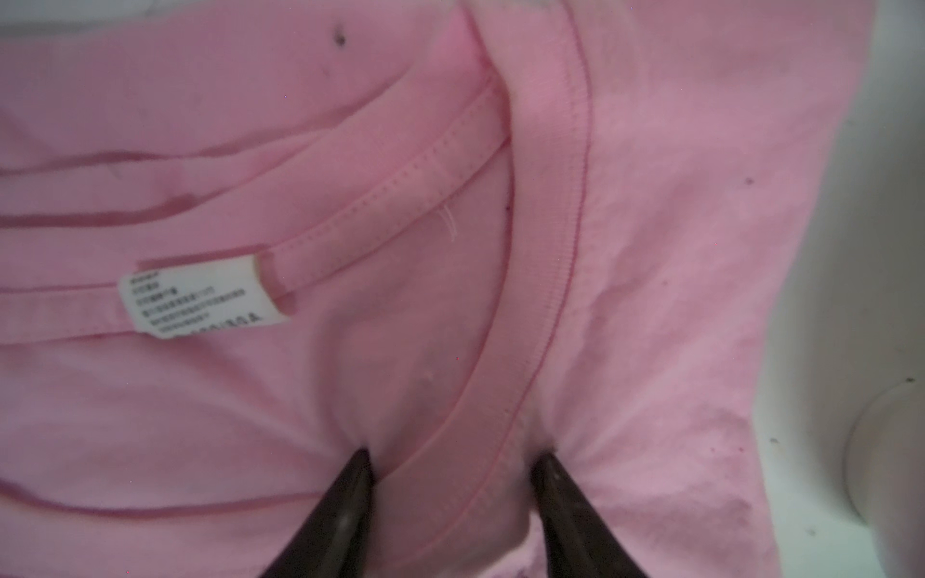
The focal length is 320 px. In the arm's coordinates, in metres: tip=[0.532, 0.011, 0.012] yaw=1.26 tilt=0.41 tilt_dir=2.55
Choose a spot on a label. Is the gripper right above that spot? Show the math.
Label: at (200, 301)
Going straight down, the gripper lands at: (458, 466)
Error right in the image ≈ -0.064 m
Error up in the image ≈ 0.048 m
Image right, in the arm's axes = (cos(yaw), sin(yaw)) = (cos(1.26), sin(1.26)) = (0.306, 0.952)
Image up, in the arm's axes = (-sin(yaw), cos(yaw)) = (-0.952, 0.306)
Move = error right × image right + error up × image up = -0.064 × (0.306, 0.952) + 0.048 × (-0.952, 0.306) = (-0.065, -0.046) m
New position = tip + move = (0.532, 0.011) + (-0.065, -0.046) = (0.467, -0.035) m
Length of the move = √((-0.065)² + (-0.046)²) = 0.080 m
Lined up (within 0.02 m)? 0.080 ≥ 0.02, so no
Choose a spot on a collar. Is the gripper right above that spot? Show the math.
Collar: at (549, 251)
Going straight down, the gripper lands at: (458, 466)
Error right in the image ≈ 0.021 m
Error up in the image ≈ 0.059 m
Image right, in the arm's axes = (cos(yaw), sin(yaw)) = (cos(1.26), sin(1.26)) = (0.306, 0.952)
Image up, in the arm's axes = (-sin(yaw), cos(yaw)) = (-0.952, 0.306)
Move = error right × image right + error up × image up = 0.021 × (0.306, 0.952) + 0.059 × (-0.952, 0.306) = (-0.050, 0.038) m
New position = tip + move = (0.532, 0.011) + (-0.050, 0.038) = (0.482, 0.049) m
Length of the move = √((-0.050)² + 0.038²) = 0.063 m
Lined up (within 0.02 m)? 0.063 ≥ 0.02, so no
